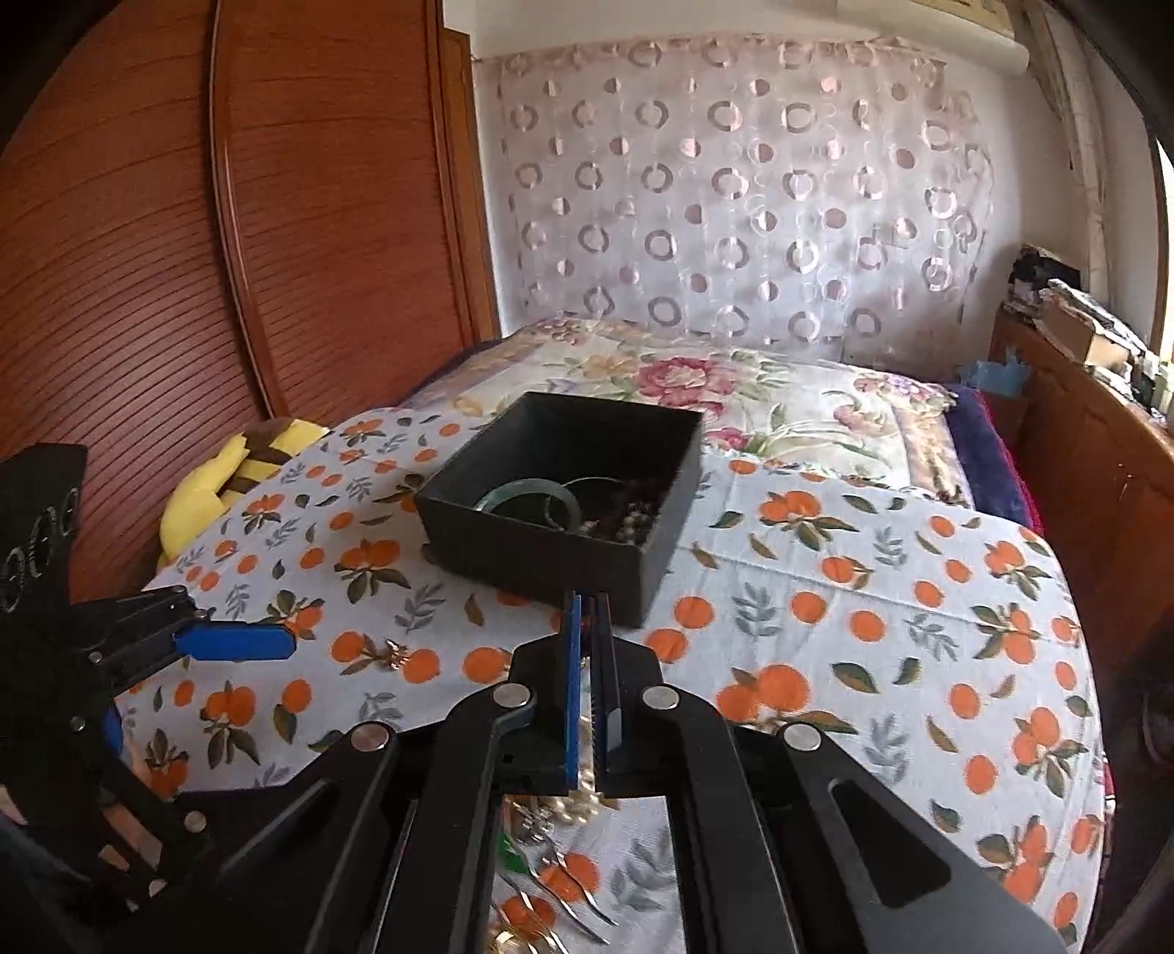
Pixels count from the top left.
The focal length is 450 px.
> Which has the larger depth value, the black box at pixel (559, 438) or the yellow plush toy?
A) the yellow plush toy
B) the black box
A
